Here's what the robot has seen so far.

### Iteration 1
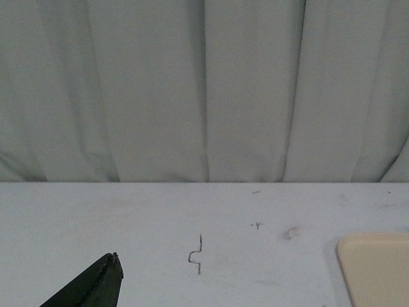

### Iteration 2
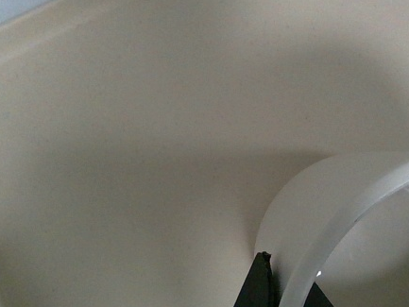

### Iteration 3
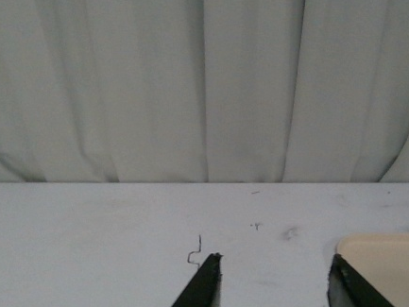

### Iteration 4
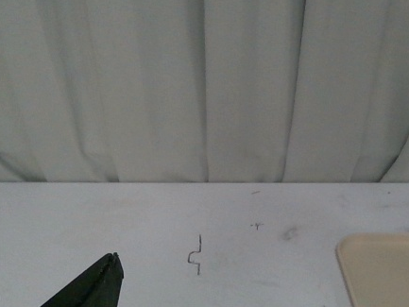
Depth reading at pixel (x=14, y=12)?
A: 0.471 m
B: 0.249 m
A: 0.471 m

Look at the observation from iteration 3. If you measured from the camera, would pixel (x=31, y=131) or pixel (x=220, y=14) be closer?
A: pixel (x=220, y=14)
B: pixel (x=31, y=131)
A: pixel (x=220, y=14)

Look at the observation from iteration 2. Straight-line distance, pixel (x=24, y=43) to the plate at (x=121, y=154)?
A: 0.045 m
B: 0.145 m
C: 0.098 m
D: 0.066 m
D: 0.066 m

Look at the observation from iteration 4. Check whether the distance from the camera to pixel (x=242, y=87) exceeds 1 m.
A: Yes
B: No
B: No

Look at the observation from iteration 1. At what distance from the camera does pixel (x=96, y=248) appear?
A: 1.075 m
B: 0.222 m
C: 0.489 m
C: 0.489 m

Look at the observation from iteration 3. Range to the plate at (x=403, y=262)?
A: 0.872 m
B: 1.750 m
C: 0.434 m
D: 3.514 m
C: 0.434 m

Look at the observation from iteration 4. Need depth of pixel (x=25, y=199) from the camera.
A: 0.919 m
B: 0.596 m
B: 0.596 m

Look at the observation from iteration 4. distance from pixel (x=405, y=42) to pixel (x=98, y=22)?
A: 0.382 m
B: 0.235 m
A: 0.382 m

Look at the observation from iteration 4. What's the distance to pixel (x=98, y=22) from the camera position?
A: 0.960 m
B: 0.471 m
B: 0.471 m

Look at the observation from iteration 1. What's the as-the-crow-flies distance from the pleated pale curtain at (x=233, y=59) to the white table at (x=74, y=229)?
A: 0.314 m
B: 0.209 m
A: 0.314 m

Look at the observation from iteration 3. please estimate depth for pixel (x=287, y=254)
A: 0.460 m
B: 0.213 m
A: 0.460 m

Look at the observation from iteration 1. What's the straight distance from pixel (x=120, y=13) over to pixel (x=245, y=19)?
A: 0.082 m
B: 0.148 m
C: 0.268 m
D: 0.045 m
B: 0.148 m

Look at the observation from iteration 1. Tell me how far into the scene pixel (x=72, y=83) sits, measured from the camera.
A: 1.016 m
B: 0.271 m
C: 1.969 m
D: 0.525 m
D: 0.525 m

